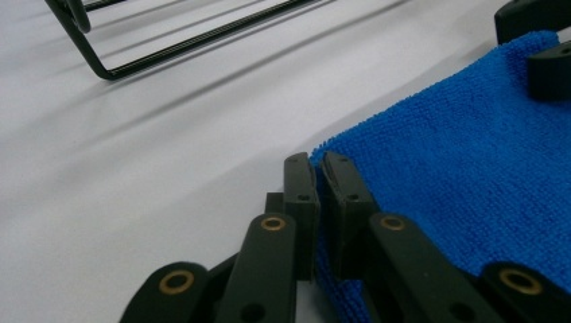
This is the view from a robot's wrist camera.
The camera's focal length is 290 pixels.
Less than 200 mm from the camera: is that where the blue cloth @ (x=465, y=167) is? Answer yes or no.
Yes.
Pixel (x=217, y=225) — depth? Report lengths in millimeters. Just the number.
105
What is the distance between the camera and pixel (x=82, y=277)? Report lengths in millimeters. Just the number.
92
Check if pixel (x=189, y=302) is closer to camera than pixel (x=539, y=82). Answer yes or no.
Yes.
What is the Euclidean distance between the blue cloth @ (x=465, y=167) and pixel (x=82, y=277)? Report lengths in millimeters. Just the number.
137
i need the depth for pixel (x=358, y=216)
Report lengths in millimeters. Just the number.
73
